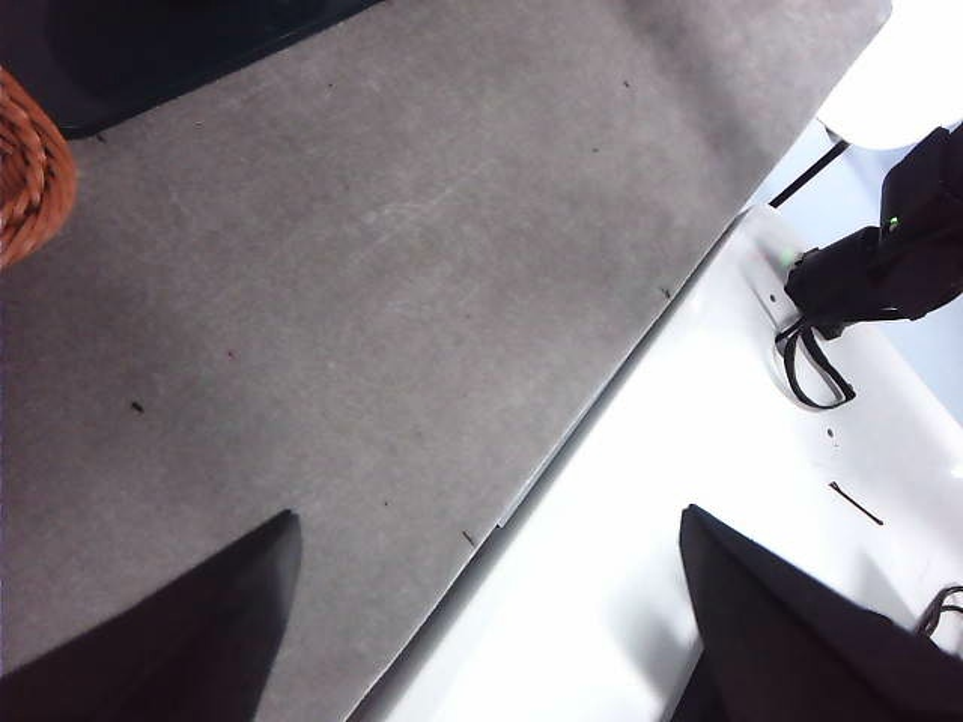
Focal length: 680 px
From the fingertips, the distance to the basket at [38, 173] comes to 203 mm.
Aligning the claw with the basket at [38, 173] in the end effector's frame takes 150 mm to the left and 50 mm up.
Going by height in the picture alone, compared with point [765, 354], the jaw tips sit lower.
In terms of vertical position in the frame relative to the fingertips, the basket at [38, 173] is further up.
